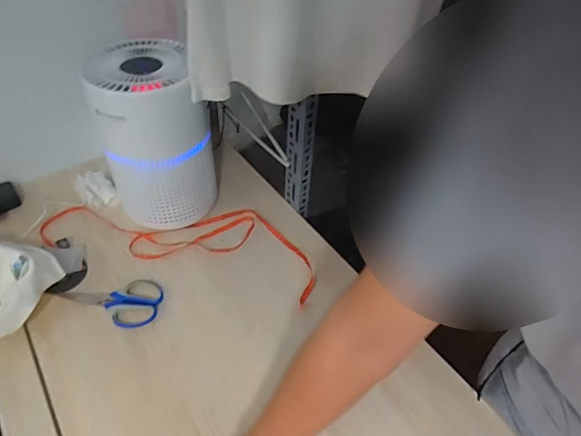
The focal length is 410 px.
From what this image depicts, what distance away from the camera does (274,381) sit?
0.642 metres

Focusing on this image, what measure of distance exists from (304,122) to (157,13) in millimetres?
383

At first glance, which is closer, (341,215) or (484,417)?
(484,417)

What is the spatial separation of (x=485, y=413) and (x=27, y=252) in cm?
76.6

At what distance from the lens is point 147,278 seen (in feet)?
2.448

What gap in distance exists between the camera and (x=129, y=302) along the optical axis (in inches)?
27.66

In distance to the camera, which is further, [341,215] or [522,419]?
[341,215]

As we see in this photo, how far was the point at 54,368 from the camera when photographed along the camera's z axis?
2.050 ft

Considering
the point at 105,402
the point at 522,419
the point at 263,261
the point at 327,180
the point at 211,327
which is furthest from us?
the point at 327,180

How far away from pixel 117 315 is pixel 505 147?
0.640 meters

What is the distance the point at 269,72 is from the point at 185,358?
0.461m

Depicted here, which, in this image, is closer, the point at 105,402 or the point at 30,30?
the point at 105,402

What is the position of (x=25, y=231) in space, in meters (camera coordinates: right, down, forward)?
(-0.516, 0.025, 0.801)

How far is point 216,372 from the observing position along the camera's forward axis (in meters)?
0.642

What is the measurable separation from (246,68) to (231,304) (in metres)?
0.397

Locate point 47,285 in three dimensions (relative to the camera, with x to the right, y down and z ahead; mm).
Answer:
(-405, 112, 685)

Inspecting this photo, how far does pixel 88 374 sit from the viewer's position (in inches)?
24.64

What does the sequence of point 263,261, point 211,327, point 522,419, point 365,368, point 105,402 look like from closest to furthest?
point 365,368 → point 522,419 → point 105,402 → point 211,327 → point 263,261

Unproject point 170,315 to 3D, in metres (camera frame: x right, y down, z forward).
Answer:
(-0.202, 0.165, 0.696)

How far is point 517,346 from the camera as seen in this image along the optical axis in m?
0.534

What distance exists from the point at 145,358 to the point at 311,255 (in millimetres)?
337

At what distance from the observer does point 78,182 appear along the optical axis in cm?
87.1

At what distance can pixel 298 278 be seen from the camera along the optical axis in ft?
2.482
